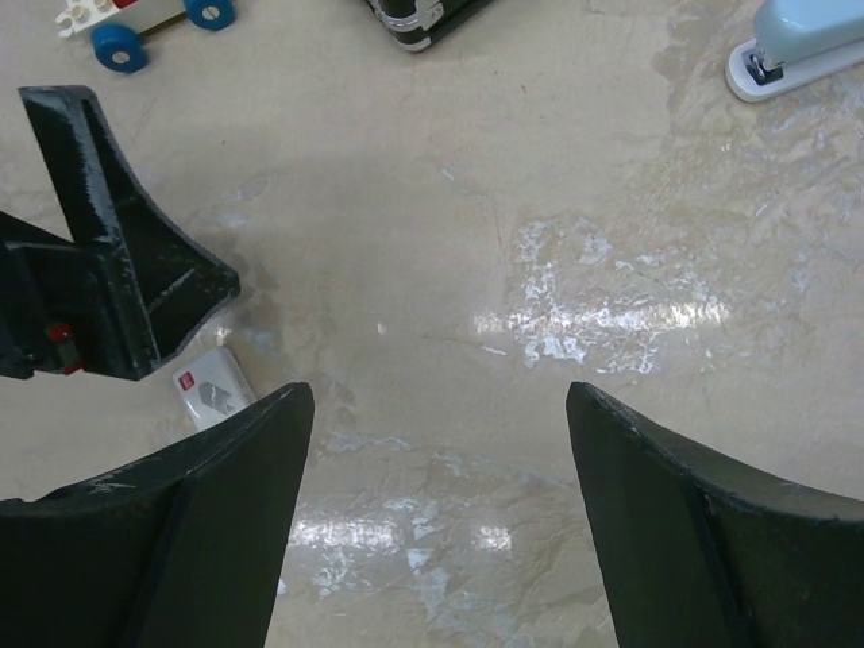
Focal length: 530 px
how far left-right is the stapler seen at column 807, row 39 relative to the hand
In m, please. 0.154 meters to the right
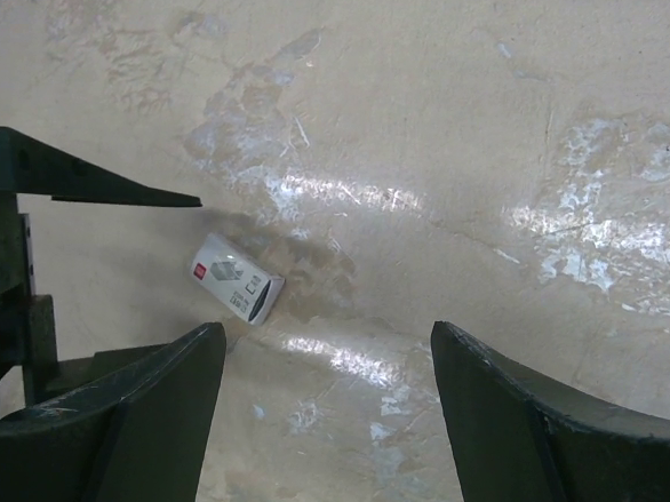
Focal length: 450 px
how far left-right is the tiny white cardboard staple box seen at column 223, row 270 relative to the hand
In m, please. 0.062 meters to the left
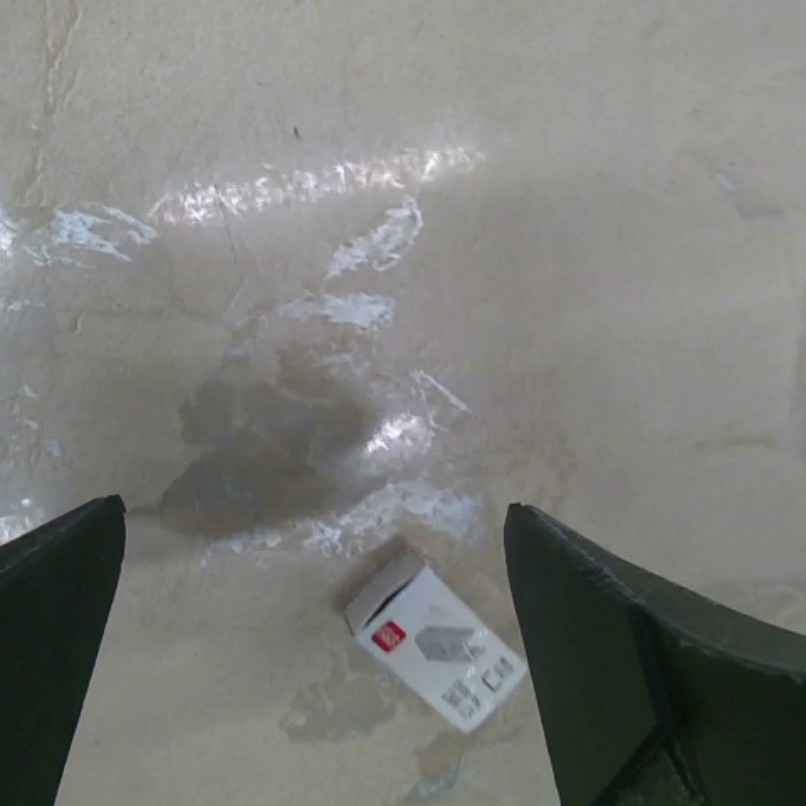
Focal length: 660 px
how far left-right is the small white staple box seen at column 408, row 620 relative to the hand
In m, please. 0.026 meters to the right
